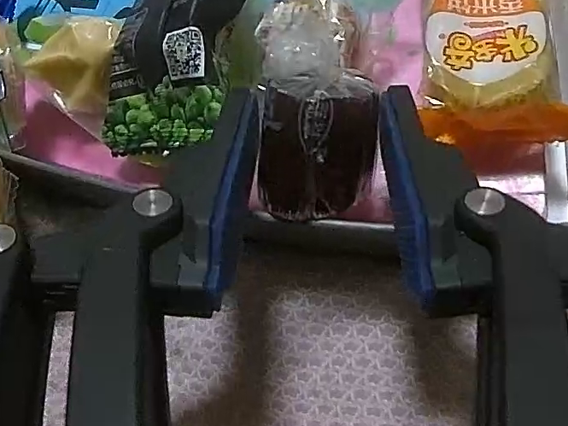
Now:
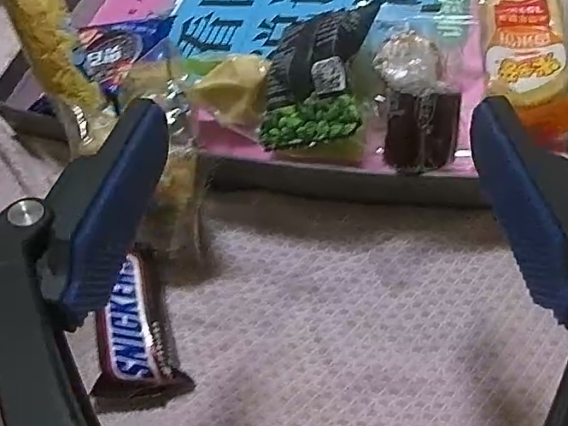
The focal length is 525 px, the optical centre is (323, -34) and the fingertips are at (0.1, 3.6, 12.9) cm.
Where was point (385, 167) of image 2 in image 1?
[260, 206]
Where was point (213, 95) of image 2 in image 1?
[50, 72]
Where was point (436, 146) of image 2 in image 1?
[332, 180]
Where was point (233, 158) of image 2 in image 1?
[58, 168]
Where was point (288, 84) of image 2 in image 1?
[135, 63]
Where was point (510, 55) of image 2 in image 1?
[462, 27]
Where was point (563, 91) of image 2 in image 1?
[542, 86]
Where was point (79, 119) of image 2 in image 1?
out of view
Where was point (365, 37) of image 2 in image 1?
out of view
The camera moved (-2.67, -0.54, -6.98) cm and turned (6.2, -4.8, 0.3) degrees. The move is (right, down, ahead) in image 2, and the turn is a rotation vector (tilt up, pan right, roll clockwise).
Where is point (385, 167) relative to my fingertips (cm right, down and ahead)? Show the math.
In image 1: (260, 206)
Lens distortion: noticeable, but triangulation still works here
Corrected for the turn = (260, 206) rotated by (-6.2, 4.8, -0.3) degrees = (303, 277)
Parallax in y = 277 − 167 = 110 px
Pixels from centre = 277 − (-34) = 311 px
Depth = (focal length × move down − pixels from centre × move ahead) / parallax = (525 × (-0.54) − 311 × (-6.98)) / 110 = (-283.5 − (-2170.78)) / 110 = 1887.28 / 110 = 17.2 cm
Right of the camera ≈ 2.2 cm
Down from the camera ≈ 7.0 cm
Offset = (right, down, depth) − fingertips = (2.2, 7.0, 17.2) − (0.1, 3.6, 12.9) = (2.1, 3.4, 4.3) cm
Would closing now pinch that exact spot? no
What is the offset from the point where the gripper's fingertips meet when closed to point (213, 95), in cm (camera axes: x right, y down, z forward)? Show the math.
In image 1: (50, 72)
Lens distortion: too large to triangulate
Depth by eye ≈ 21.9 cm
Right of the camera ≈ -4.7 cm
Down from the camera ≈ 5.6 cm
Offset = (right, down, depth) − fingertips = (-4.7, 5.6, 21.9) − (0.1, 3.6, 12.9) = (-4.8, 2.0, 9.0) cm
Would closing now pinch that exact spot? no
